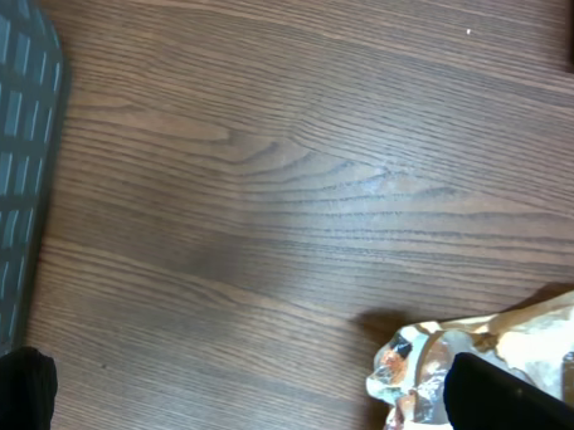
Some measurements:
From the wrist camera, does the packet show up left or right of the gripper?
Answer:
Right.
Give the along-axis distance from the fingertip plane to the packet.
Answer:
18.0cm.
